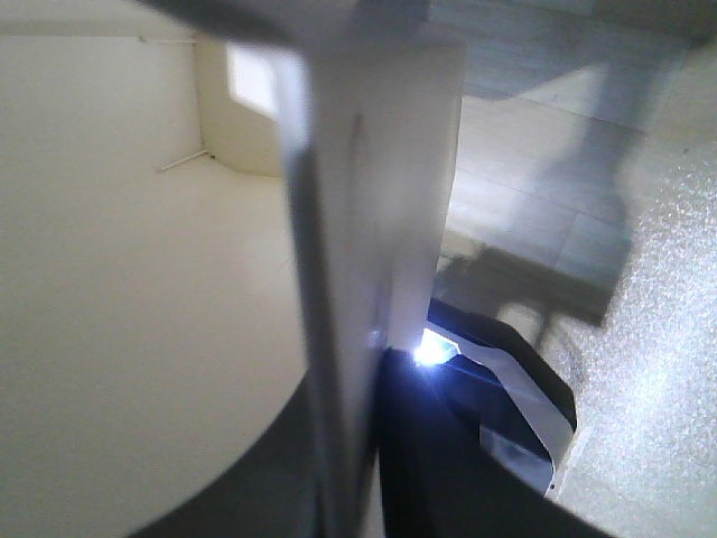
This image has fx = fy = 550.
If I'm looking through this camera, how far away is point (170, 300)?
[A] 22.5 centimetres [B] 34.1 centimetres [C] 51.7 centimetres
[B]

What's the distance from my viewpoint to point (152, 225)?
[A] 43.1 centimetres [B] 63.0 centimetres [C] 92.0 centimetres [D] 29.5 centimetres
[A]

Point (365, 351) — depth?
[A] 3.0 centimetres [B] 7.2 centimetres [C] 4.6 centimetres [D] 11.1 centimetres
[D]

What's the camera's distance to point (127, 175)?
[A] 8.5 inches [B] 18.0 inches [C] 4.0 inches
[B]

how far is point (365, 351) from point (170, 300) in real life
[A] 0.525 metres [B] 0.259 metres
[B]

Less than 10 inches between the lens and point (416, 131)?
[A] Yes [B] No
[A]

